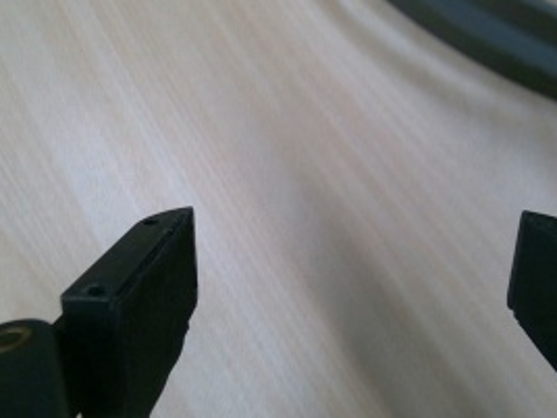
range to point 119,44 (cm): 17.4
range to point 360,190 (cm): 15.1
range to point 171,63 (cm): 16.9
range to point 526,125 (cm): 14.3
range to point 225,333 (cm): 15.4
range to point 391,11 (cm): 15.6
